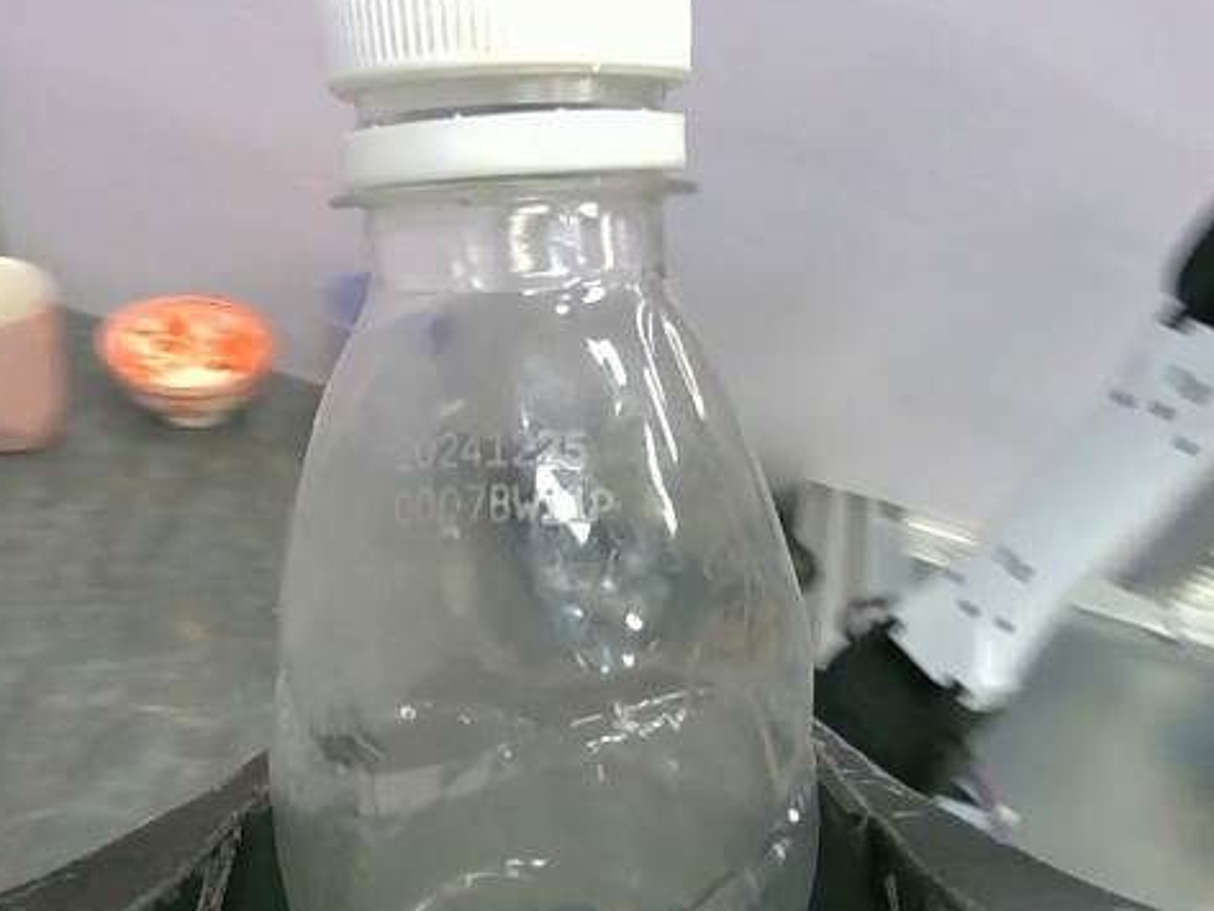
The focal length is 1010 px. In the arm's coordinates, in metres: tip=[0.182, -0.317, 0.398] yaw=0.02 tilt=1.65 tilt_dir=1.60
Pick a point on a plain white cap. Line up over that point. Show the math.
Plain white cap: pixel (391, 34)
Where the gripper would land: (563, 729)
Error right in the picture ≈ -0.026 m
Error up in the picture ≈ -0.006 m (measured in the arm's xy plane; from this camera angle, the point appears above the landing spot)
Picture right, in the arm's axes = (cos(yaw), sin(yaw)) = (cos(0.02), sin(0.02)) = (1.000, 0.020)
Picture up, in the arm's axes = (-sin(yaw), cos(yaw)) = (-0.020, 1.000)
Move = error right · picture right + error up · picture up = -0.026 · (1.000, 0.020) + (-0.006) · (-0.020, 1.000) = (-0.026, -0.007) m
Target = tip + move = (0.182, -0.317) + (-0.026, -0.007) = (0.156, -0.324) m
Length of the move = √((-0.026)² + (-0.007)²) = 0.027 m
Lined up before the move (within 0.02 m)? 0.027 ≥ 0.02, so no
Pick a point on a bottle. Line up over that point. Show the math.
Bottle: pixel (545, 768)
Where the gripper would land: (563, 729)
Error right in the picture ≈ -0.008 m
Error up in the picture ≈ -0.043 m
Picture right, in the arm's axes = (cos(yaw), sin(yaw)) = (cos(0.02), sin(0.02)) = (1.000, 0.020)
Picture up, in the arm's axes = (-sin(yaw), cos(yaw)) = (-0.020, 1.000)
Move = error right · picture right + error up · picture up = -0.008 · (1.000, 0.020) + (-0.043) · (-0.020, 1.000) = (-0.007, -0.043) m
Target = tip + move = (0.182, -0.317) + (-0.007, -0.043) = (0.175, -0.360) m
Length of the move = √((-0.007)² + (-0.043)²) = 0.044 m
Lined up before the move (within 0.02 m)? 0.044 ≥ 0.02, so no
